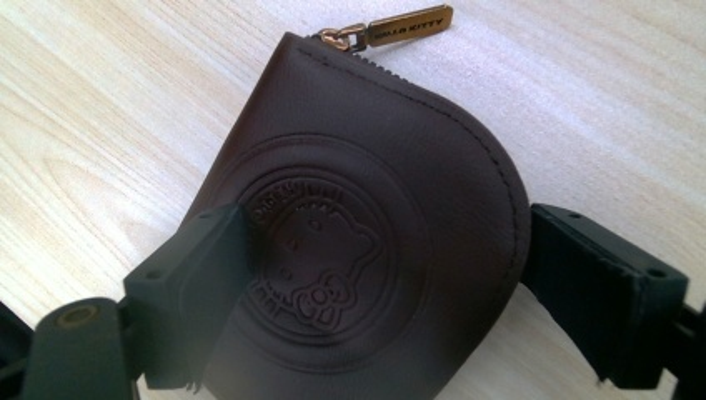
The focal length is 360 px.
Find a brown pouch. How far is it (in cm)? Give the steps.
Position in the image: (368, 175)
Opposite edges: (203, 183), (490, 327)
Size in the image = sqrt((490 - 203)^2 + (327 - 183)^2) = 321 px
True size ≈ 8.4 cm
Depth = focal length * true size / size in the image = 360 * 8.4 / 321 = 9.4 cm
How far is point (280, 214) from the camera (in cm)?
9.5
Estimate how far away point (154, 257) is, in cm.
6.8
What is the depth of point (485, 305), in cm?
8.7
